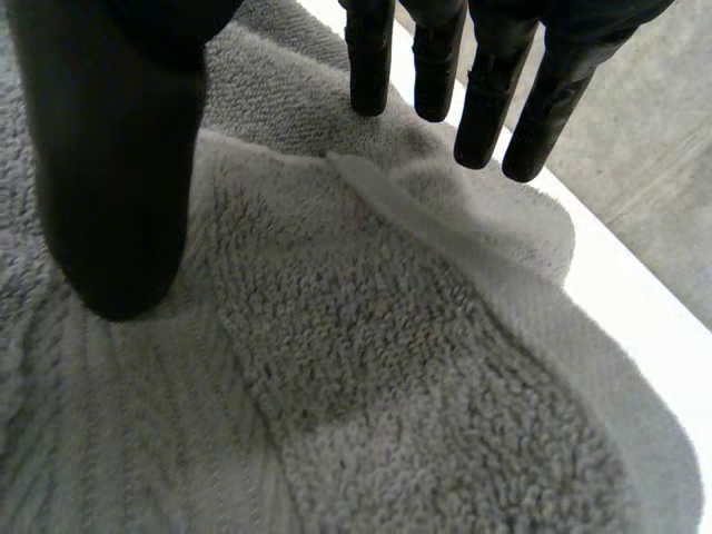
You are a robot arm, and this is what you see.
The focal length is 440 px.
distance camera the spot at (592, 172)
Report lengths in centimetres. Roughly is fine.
51 centimetres
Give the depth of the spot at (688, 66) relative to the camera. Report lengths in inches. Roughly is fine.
18 inches
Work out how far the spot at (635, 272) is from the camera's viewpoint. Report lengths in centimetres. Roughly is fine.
44 centimetres
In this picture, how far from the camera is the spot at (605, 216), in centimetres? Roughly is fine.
50 centimetres
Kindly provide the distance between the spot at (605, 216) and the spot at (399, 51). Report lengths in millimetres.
339 millimetres
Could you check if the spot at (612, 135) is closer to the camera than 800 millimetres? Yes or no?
yes
